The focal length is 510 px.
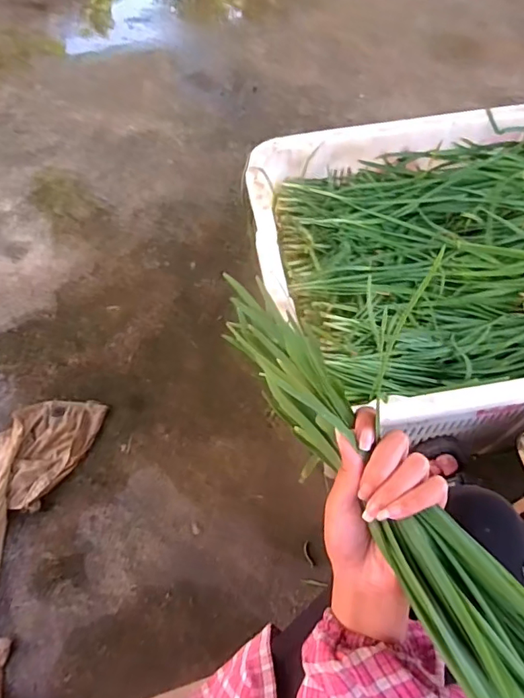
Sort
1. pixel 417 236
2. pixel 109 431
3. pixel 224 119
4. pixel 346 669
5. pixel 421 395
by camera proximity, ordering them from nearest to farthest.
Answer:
pixel 346 669
pixel 421 395
pixel 417 236
pixel 109 431
pixel 224 119

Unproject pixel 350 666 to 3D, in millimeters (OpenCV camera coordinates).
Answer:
(49, 176, 264)

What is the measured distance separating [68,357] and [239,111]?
744 mm

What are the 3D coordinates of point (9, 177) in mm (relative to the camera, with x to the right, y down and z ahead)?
(-554, -375, 1232)

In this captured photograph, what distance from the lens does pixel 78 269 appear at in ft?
3.64

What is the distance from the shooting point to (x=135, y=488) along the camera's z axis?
86.3cm

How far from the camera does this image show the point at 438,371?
61.6cm

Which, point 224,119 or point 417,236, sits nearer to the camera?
point 417,236

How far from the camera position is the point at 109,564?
798 millimetres

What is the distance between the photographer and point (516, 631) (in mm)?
229

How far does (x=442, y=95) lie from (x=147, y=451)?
3.602 ft

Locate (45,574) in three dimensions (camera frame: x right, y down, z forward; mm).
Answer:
(-330, 352, 797)

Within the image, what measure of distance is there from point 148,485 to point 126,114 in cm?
94.6

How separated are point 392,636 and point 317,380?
16.2 centimetres

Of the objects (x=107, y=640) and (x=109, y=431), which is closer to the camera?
(x=107, y=640)

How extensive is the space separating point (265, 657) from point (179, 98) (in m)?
1.32

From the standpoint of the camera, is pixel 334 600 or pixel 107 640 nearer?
pixel 334 600

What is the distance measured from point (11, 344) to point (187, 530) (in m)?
0.49

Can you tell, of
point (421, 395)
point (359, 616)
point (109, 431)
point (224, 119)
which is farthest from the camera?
point (224, 119)

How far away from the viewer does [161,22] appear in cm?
152.0

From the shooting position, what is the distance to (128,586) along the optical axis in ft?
2.56

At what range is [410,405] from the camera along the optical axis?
0.54 metres

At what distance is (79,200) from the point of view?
1200mm
